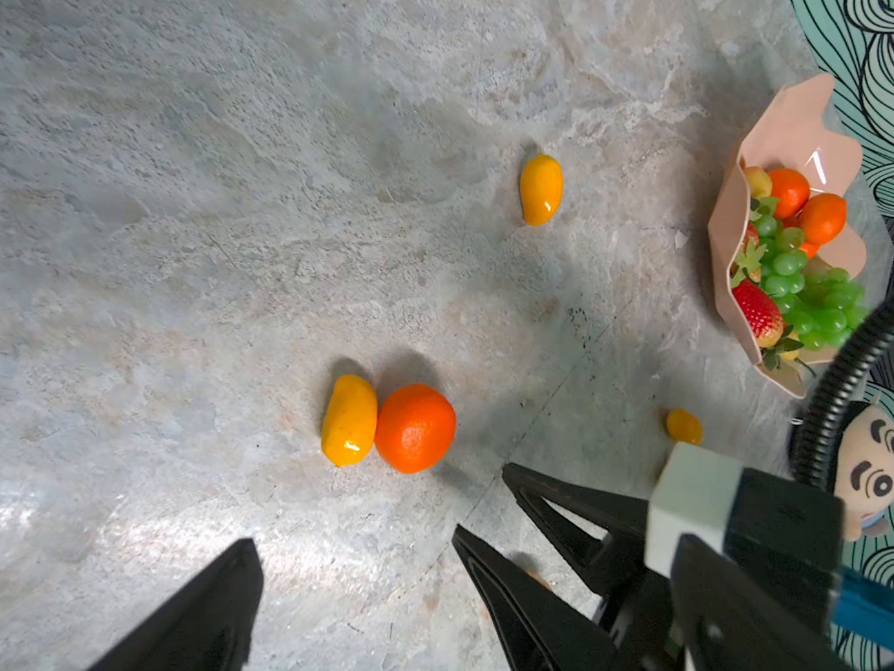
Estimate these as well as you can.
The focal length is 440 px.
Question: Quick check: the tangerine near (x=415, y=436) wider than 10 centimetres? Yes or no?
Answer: No

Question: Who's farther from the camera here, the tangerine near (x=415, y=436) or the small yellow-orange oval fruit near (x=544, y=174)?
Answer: small yellow-orange oval fruit

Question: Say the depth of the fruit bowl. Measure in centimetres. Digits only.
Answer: 40.4

